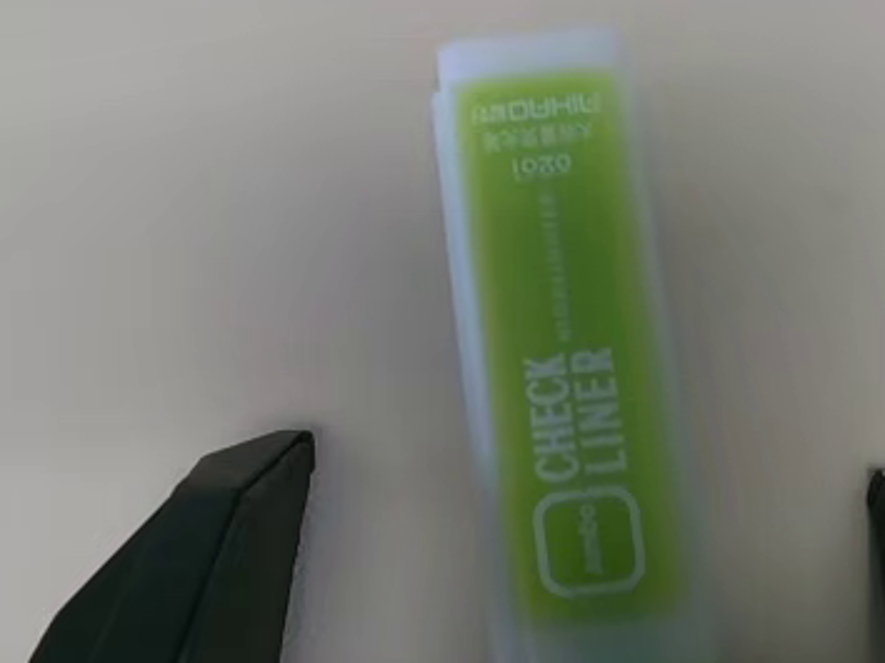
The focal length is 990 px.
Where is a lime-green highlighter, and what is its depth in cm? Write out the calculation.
Location: (598, 604)
Endpoints: (480, 476), (684, 450)
Size in the image = sqrt((684 - 480)^2 + (476 - 450)^2) = 206 px
Real size ≈ 2.3 cm
Depth = focal length * real size / size in the image = 990 * 2.3 / 206 = 11.1 cm
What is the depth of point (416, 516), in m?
0.120
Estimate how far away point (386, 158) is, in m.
0.126
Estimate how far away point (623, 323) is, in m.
0.110
